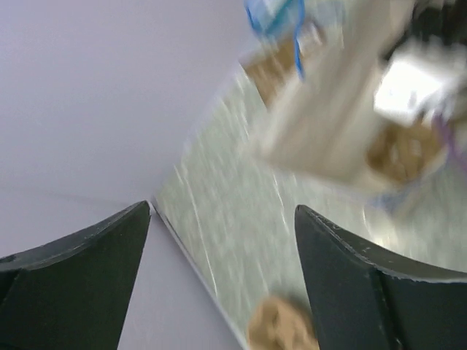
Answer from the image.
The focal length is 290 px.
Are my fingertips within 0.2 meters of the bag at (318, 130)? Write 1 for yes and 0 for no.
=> 0
